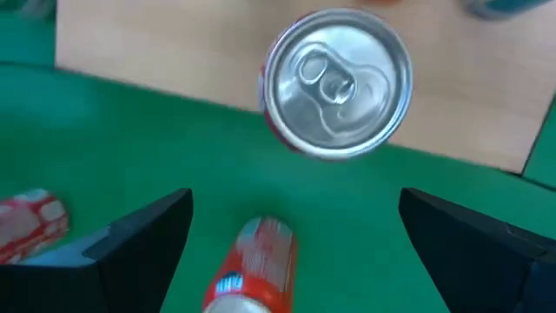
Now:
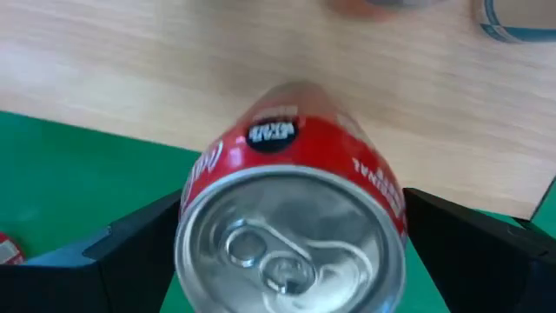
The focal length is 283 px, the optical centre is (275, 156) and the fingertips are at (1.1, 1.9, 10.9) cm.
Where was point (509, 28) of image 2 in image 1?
[487, 0]
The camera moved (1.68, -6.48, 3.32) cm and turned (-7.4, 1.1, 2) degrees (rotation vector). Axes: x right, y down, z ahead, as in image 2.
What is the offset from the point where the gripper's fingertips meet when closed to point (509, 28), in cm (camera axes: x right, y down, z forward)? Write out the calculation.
Same point in image 1: (487, 0)
Lens distortion: small
Corrected for the turn = (487, 0) rotated by (7.4, -1.1, -2) degrees = (490, -57)
Disparity in y = -57 − 28 = -85 px
Pixels from centre = -57 − 156 = -213 px
Depth = (focal length × move down − pixels from centre × move ahead) / disparity = (283 × (-6.48) − (-213) × 3.32) / (-85) = (-1833.84 − (-707.16)) / (-85) = -1126.68 / (-85) = 13.3 cm
Right of the camera ≈ 11.2 cm
Down from the camera ≈ -6.1 cm
From the fingertips = (right, down, depth) − fingertips = (11.2, -6.1, 13.3) − (1.1, 1.9, 10.9) = (10.1, -8.0, 2.4) cm
If I closed now, would that point be between the fingertips? no
